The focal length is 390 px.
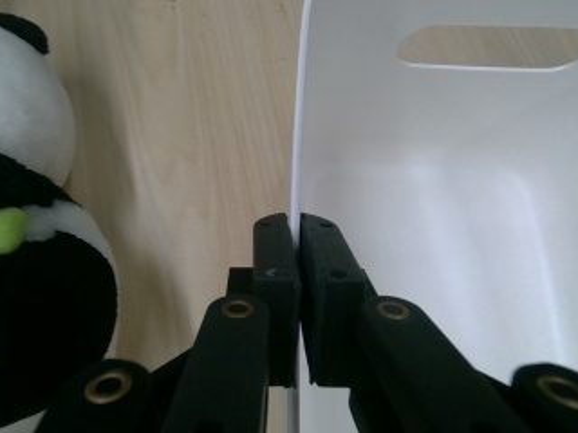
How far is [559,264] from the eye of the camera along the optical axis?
239mm

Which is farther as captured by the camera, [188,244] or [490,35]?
[490,35]

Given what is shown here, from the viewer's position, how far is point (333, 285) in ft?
0.247

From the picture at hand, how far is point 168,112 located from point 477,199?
0.208m

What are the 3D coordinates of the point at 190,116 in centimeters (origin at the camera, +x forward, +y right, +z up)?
(26.3, -6.8, 6.9)

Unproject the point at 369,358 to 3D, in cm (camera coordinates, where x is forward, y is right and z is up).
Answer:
(6.7, 1.3, -2.4)

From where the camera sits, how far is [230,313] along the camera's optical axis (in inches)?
2.73

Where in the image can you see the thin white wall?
[456,206]

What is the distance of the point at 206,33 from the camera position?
28.4 centimetres

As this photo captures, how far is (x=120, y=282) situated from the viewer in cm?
22.7

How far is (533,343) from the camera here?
0.233 metres

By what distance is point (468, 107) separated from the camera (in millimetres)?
223

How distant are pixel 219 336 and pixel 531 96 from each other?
0.220 meters

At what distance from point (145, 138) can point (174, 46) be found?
0.250ft

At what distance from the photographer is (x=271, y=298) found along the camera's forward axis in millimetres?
78

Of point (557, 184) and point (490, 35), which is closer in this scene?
point (557, 184)

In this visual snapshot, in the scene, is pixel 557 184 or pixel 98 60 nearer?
pixel 557 184

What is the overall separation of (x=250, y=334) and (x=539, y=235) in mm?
240
